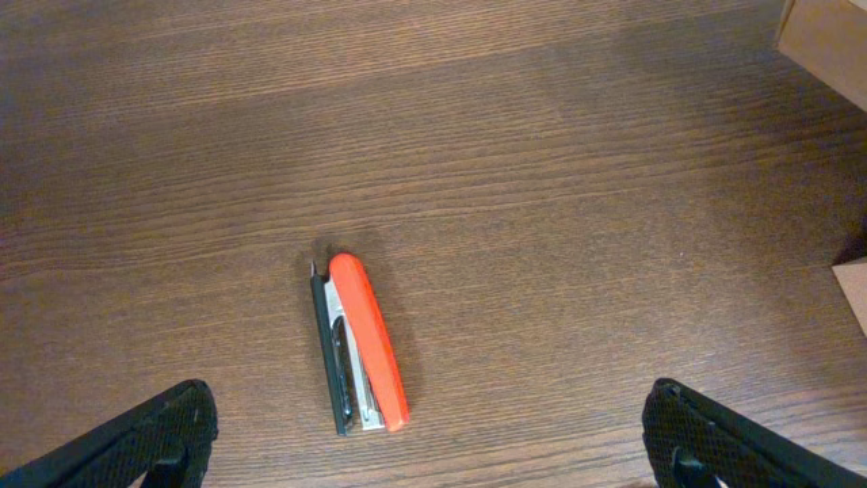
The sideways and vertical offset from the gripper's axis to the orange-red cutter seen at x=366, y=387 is 3.8 centimeters to the left and 11.1 centimeters down.
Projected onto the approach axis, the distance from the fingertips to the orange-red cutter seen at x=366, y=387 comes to 11.9 centimeters.
